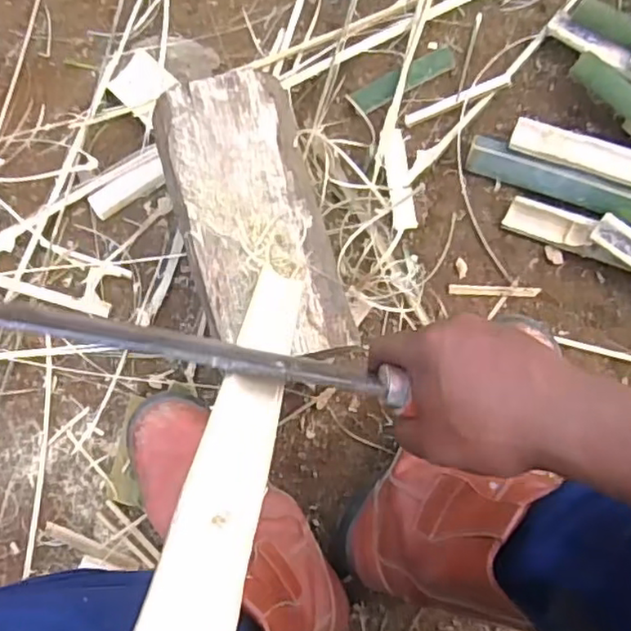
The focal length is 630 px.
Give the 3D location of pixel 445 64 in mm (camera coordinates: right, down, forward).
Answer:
(137, -267, 686)

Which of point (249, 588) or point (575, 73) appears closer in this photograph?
point (249, 588)

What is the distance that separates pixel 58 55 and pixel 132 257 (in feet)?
0.826

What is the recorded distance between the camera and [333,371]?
370mm

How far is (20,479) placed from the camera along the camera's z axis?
2.254ft

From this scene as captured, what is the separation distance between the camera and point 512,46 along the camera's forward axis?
0.688 metres

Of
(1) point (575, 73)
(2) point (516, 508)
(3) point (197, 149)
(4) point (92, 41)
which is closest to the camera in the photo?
(2) point (516, 508)

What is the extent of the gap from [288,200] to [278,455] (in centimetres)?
27.6

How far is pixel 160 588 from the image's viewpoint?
0.744 feet

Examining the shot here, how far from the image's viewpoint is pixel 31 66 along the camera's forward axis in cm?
71.8

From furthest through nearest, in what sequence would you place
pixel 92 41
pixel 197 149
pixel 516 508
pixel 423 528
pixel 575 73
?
1. pixel 92 41
2. pixel 575 73
3. pixel 197 149
4. pixel 423 528
5. pixel 516 508

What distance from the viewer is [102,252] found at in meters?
0.696

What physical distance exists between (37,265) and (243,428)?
480 millimetres

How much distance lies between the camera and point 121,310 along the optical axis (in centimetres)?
68.8

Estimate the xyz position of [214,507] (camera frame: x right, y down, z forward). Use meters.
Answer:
(-0.044, 0.082, 0.268)

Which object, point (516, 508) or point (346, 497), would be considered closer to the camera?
point (516, 508)

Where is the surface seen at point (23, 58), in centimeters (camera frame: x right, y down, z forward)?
(-33.8, -29.6, 71.9)

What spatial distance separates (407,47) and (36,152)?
1.417 feet

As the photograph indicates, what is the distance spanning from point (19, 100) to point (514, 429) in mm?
663

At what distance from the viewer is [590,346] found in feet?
2.140

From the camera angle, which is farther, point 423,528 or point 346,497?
point 346,497

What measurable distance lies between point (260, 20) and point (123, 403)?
455 millimetres

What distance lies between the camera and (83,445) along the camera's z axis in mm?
677
